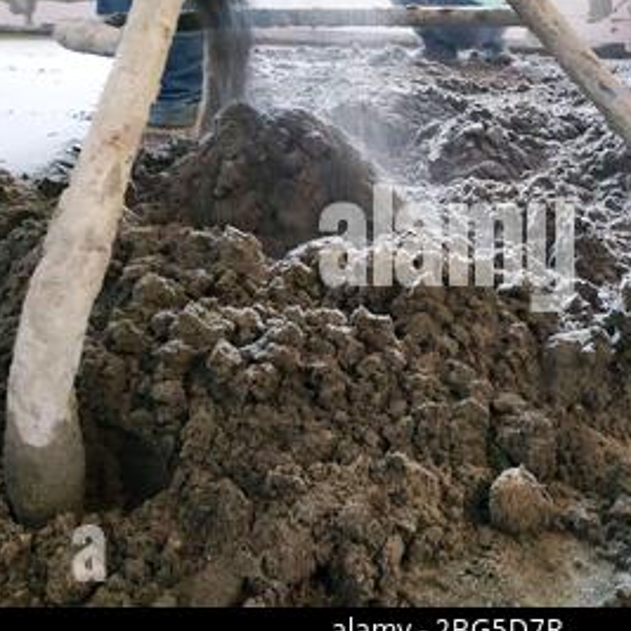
Input: Give your best guess for how wide the work boot @ (88, 36) is. Round it.
Output: 0.1 metres
